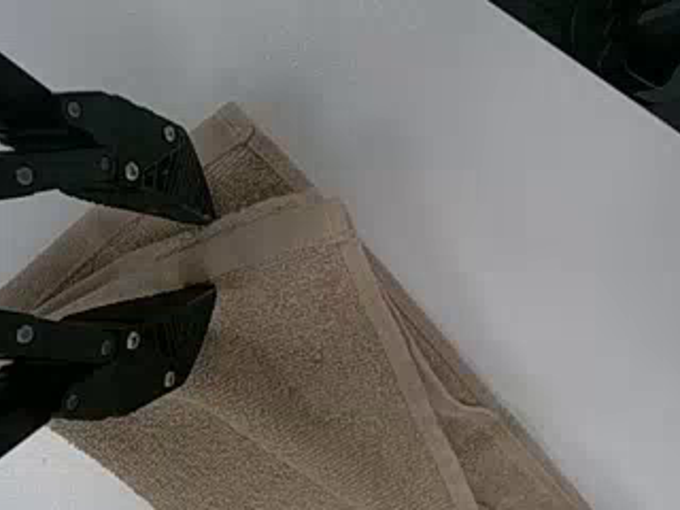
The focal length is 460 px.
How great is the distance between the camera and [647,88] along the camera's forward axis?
66.9 centimetres

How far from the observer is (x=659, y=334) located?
0.27 meters

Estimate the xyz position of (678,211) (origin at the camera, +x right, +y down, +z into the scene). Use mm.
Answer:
(197, -25, 253)

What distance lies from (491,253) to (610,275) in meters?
0.07

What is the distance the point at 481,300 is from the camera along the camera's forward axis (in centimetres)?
26.8

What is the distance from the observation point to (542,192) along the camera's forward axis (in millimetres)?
253

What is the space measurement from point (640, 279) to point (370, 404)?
17.8 centimetres

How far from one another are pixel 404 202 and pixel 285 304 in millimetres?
88

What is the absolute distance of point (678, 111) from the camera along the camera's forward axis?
682 millimetres

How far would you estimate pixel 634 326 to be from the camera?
0.27 meters

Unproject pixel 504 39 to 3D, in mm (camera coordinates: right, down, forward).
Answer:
(89, -117, 242)

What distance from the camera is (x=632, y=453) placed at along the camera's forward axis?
292 millimetres

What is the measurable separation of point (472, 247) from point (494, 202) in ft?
0.09

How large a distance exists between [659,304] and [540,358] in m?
0.08

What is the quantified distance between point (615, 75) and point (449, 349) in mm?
617

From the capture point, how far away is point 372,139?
255 millimetres

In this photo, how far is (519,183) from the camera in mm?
253

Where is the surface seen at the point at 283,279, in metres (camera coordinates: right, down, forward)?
(-0.030, 0.013, 0.257)
